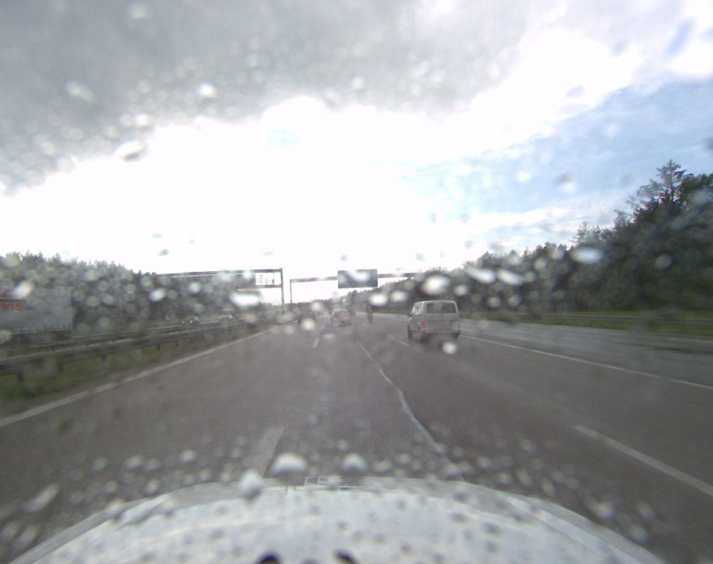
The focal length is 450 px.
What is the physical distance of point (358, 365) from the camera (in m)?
11.5

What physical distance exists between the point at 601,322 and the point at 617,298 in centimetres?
1386

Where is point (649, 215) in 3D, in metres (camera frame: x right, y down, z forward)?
(25.44, -5.63, 42.38)

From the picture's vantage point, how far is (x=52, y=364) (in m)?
9.07

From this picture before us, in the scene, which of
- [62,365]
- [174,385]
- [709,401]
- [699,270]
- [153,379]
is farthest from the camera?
[699,270]

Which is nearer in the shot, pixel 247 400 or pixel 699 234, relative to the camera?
pixel 247 400

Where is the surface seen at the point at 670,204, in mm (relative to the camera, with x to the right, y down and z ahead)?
(27334, -6601, 42631)

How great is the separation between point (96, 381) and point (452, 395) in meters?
7.55

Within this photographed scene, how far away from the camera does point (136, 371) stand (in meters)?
11.1

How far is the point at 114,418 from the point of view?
6064mm

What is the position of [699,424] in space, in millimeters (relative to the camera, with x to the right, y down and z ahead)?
(4186, 1749, 5852)

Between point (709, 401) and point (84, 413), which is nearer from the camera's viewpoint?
point (84, 413)

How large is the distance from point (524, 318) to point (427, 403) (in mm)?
39898

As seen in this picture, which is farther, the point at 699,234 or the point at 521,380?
the point at 699,234

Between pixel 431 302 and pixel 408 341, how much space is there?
1.85 metres

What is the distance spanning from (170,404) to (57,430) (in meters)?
1.69

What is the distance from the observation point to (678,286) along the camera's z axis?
40.3m

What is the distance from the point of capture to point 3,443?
4870 mm

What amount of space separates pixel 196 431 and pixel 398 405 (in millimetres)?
2993

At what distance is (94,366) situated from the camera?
440 inches

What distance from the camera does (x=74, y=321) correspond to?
31.9 metres

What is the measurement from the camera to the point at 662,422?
595cm

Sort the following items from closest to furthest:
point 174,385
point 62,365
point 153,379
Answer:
point 174,385 → point 153,379 → point 62,365
